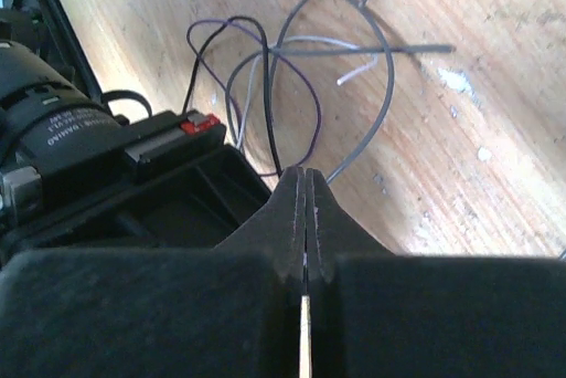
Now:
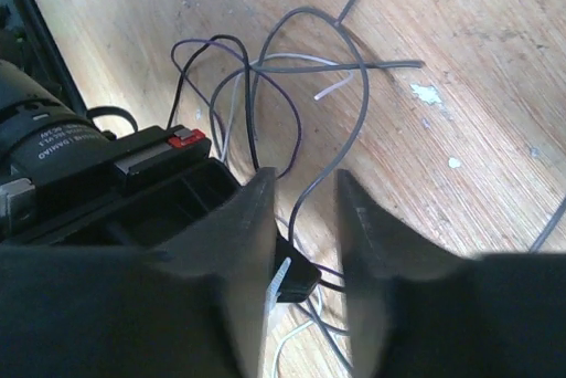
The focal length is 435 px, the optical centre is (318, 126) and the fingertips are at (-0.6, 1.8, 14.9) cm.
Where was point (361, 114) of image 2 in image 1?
[385, 101]
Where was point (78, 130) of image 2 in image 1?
[89, 115]
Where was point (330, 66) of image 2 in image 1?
[353, 50]
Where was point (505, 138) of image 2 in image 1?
[542, 129]
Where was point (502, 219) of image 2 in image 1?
[535, 215]
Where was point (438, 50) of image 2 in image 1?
[470, 33]
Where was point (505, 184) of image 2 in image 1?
[540, 178]
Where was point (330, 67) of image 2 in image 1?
[353, 51]
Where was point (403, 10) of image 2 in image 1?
out of view
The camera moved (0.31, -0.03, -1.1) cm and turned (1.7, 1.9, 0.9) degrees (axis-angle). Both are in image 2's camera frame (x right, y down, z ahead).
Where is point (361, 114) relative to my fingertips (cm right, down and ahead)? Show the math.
Same point in image 1: (385, 101)
Lens distortion: small
With the camera's turn undone = (385, 101) rotated by (-1.7, -1.9, -0.9) degrees = (370, 113)
Parallax in x = 370 - 361 = 9 px, too small to triangulate
Depth ≈ 20.7 cm
Right of the camera = (x - centre x) × depth / focal length = (361 - 318) × 20.7 / 435 = 2.0 cm
Down from the camera = (y - centre y) × depth / focal length = (114 - 126) × 20.7 / 435 = -0.6 cm
Offset = (right, down, depth) - fingertips = (2.0, -0.6, 20.7) - (-0.6, 1.8, 14.9) = (2.6, -2.4, 5.8) cm
Between the fingers? no
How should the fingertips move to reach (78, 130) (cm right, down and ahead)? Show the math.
Same point in image 1: (89, 115)
Lens distortion: small
With the camera's turn undone = (89, 115) rotated by (-1.7, -1.9, -0.9) degrees = (70, 132)
Parallax in x = 70 - 78 = -8 px, too small to triangulate
Depth ≈ 20.5 cm
Right of the camera = (x - centre x) × depth / focal length = (78 - 318) × 20.5 / 435 = -11.3 cm
Down from the camera = (y - centre y) × depth / focal length = (130 - 126) × 20.5 / 435 = 0.2 cm
Offset = (right, down, depth) - fingertips = (-11.3, 0.2, 20.5) - (-0.6, 1.8, 14.9) = (-10.7, -1.6, 5.6) cm
Between the fingers? no
